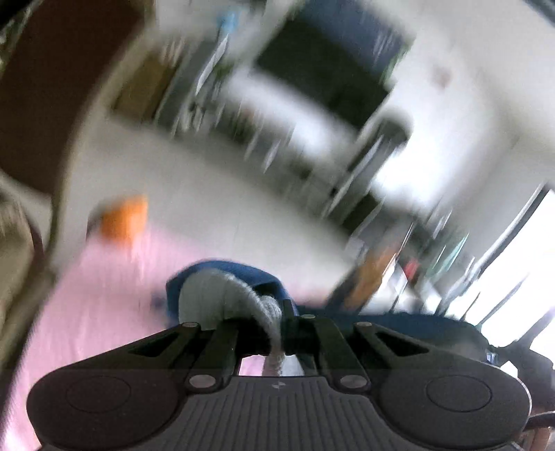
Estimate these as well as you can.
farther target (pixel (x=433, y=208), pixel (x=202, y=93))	Pixel (x=433, y=208).
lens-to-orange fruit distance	0.44m.
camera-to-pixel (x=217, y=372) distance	0.06m.
